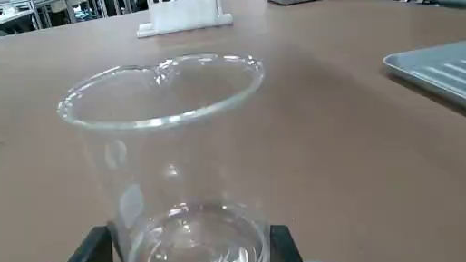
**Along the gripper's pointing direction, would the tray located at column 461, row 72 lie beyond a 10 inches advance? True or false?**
false

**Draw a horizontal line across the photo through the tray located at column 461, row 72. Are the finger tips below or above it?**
below

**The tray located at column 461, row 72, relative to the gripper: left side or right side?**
right

